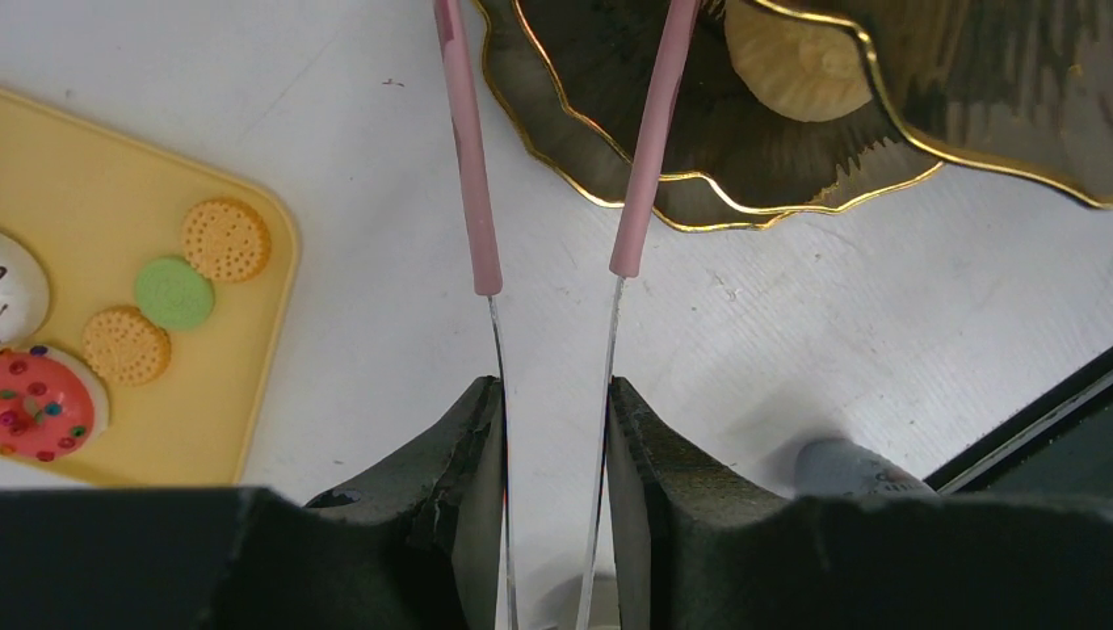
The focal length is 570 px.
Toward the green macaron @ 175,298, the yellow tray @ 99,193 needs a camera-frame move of 4 centimeters to the right, 6 centimeters down and 1 centimeter forward.
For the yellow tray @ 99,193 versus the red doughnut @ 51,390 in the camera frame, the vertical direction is up.
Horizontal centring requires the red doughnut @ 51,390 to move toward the right.
